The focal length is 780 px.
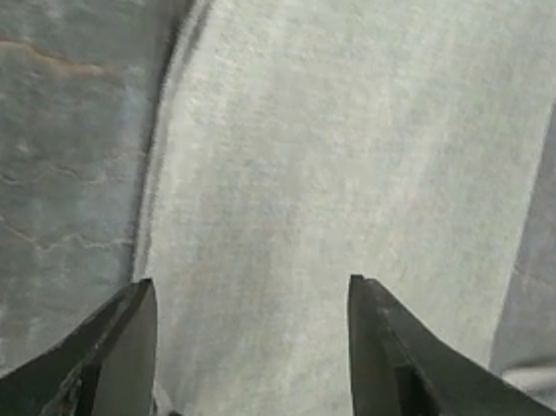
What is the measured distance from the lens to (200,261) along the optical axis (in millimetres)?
330

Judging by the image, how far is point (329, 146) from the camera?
357 mm

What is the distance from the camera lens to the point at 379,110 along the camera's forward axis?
371 mm

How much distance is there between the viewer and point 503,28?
0.414 meters

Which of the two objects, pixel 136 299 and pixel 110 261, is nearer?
pixel 136 299

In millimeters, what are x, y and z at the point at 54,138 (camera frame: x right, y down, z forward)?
(-78, -24, 270)

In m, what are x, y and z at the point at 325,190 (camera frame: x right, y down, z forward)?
(0.022, -0.008, 0.363)

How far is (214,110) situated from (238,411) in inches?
5.94

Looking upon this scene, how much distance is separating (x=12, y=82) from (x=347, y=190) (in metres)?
0.172

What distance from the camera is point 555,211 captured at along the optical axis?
513 mm

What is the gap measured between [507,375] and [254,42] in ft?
1.089

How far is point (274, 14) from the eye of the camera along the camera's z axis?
31.4 cm

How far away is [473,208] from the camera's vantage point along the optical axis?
0.449 metres

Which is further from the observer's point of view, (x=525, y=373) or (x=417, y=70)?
(x=525, y=373)

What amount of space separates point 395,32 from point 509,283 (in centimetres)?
21.3

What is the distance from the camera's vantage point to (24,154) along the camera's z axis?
0.265 meters

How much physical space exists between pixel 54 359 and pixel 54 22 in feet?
0.596

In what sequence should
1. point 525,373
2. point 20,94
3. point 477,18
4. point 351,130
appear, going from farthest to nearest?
point 525,373 > point 477,18 > point 351,130 > point 20,94

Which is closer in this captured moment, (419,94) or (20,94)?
(20,94)

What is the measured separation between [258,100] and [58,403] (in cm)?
24.7

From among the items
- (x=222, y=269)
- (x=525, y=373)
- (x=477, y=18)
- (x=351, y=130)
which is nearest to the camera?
(x=222, y=269)

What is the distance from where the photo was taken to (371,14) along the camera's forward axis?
0.349 m

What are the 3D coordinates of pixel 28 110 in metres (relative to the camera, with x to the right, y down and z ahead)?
(-0.084, -0.033, 0.261)
